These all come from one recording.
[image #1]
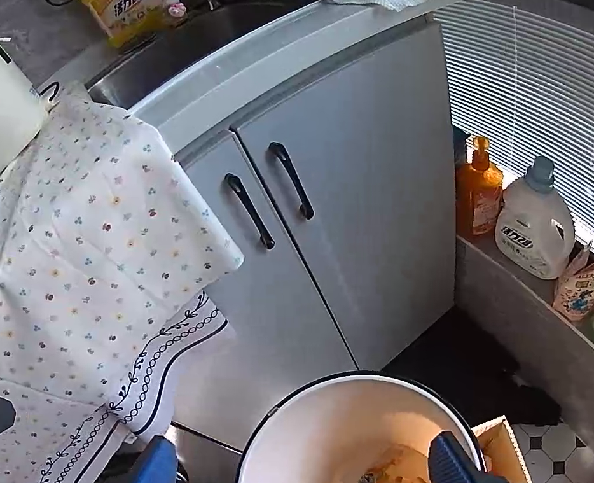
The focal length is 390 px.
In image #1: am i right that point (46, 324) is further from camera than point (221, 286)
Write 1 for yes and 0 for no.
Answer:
0
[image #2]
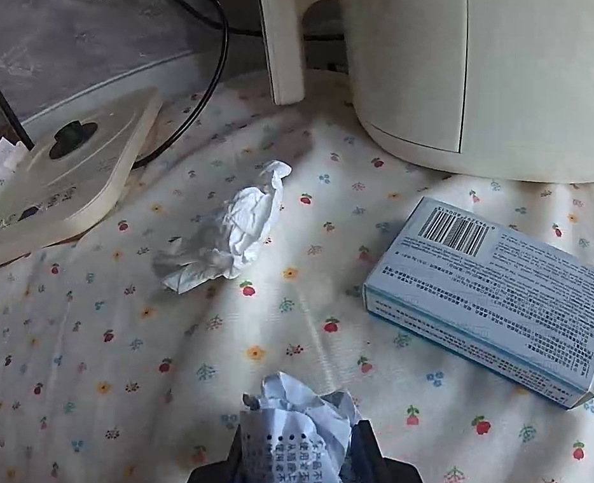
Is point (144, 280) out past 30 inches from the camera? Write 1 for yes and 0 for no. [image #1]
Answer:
0
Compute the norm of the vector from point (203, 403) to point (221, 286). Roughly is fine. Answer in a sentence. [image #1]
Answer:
In the real scene, point (203, 403) and point (221, 286) are separated by 10 inches, point to point.
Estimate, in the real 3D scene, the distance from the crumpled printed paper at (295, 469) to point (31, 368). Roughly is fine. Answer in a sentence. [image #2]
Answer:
The direct distance between the crumpled printed paper at (295, 469) and point (31, 368) works out to 8 inches.
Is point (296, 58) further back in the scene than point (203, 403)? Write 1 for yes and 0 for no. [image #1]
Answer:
0
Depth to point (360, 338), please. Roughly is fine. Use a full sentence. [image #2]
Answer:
The distance from the camera to point (360, 338) comes out to 7 inches.
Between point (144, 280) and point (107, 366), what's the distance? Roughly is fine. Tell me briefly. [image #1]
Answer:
Point (144, 280) and point (107, 366) sit about 4 inches from each other.
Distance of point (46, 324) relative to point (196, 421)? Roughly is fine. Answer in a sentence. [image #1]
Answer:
A string stretched from point (196, 421) to point (46, 324) would measure 15 inches.
